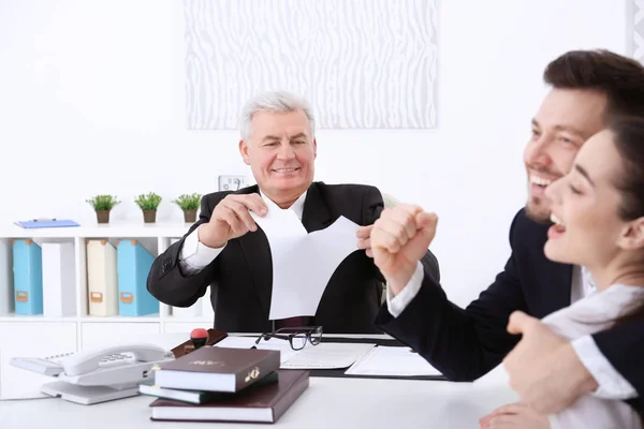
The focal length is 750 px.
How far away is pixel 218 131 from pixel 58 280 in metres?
1.06

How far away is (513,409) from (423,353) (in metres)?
0.28

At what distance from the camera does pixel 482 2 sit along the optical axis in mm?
3629

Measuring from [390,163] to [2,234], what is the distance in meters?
1.89

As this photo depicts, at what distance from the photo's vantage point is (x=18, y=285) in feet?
11.9

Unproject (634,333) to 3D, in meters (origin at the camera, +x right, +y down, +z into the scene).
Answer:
(0.42, 0.16, 1.01)

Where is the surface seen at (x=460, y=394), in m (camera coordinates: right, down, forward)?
(0.27, 0.36, 1.49)

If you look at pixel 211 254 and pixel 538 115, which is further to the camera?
pixel 211 254

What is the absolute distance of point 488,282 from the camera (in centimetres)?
370

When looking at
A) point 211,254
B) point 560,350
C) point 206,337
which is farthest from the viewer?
point 211,254

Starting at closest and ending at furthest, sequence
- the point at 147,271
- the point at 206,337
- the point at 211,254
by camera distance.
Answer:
1. the point at 206,337
2. the point at 211,254
3. the point at 147,271

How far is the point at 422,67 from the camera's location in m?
3.68

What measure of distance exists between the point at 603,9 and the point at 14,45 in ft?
9.72

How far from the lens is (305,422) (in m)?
1.33

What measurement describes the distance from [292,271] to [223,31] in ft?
6.47

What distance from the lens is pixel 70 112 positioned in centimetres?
391

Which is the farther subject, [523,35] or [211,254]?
[523,35]

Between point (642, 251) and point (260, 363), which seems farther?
point (260, 363)

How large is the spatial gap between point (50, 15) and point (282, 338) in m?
2.66

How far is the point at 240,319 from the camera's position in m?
2.27

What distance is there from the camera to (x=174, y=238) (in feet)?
11.6

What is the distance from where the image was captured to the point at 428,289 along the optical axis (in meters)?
1.48

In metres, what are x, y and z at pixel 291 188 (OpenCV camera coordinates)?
(-0.10, -0.08, 2.38)
